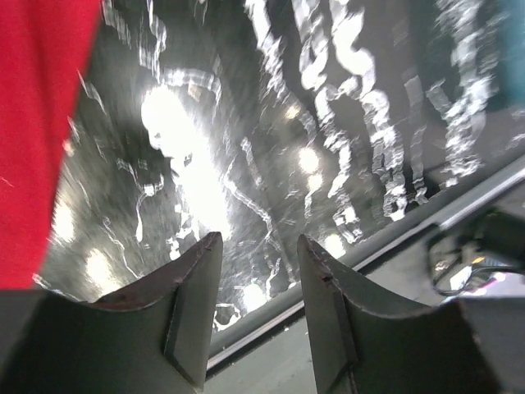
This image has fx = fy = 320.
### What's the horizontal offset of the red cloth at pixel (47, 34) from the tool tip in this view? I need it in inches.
left 4.8

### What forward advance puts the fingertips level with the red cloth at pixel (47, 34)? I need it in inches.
4.2

